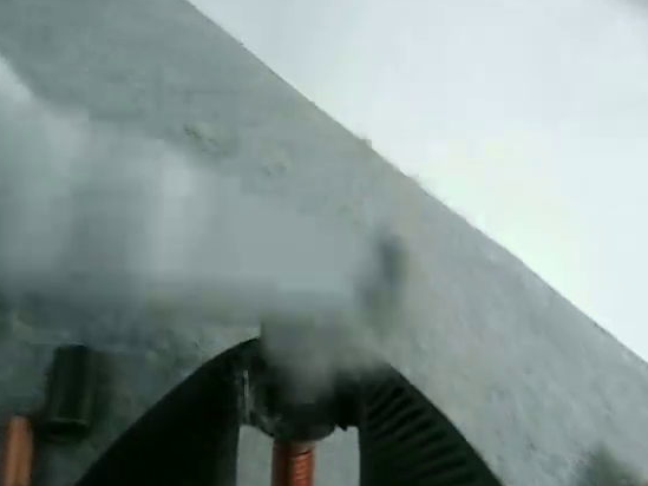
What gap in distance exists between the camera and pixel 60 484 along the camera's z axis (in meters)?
0.182

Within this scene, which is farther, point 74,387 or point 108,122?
point 108,122

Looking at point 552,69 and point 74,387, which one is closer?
point 74,387

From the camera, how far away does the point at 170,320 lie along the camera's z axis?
10.00 inches

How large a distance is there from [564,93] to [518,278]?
153mm

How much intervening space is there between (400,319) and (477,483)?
0.253 m

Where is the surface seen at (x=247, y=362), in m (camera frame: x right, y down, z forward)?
(-0.016, 0.026, 0.113)

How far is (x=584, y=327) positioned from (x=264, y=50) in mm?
413

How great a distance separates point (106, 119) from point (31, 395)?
0.712 ft

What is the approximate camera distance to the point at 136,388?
0.220 m

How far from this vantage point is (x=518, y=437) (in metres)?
0.299

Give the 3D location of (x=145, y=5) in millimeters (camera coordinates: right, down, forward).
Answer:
(-183, -244, 555)

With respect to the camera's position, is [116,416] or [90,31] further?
[90,31]

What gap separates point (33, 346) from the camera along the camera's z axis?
21.5cm

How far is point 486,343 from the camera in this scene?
1.168ft

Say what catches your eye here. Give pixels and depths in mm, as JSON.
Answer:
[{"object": "dark sleeve", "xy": [298, 412], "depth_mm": 109}, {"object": "copper shaft", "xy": [293, 483], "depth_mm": 114}, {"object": "loose sleeve", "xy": [70, 385], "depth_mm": 200}, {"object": "loose bolt", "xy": [15, 458], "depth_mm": 177}]

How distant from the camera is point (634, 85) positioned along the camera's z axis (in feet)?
1.312

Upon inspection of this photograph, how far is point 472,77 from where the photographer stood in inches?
18.13
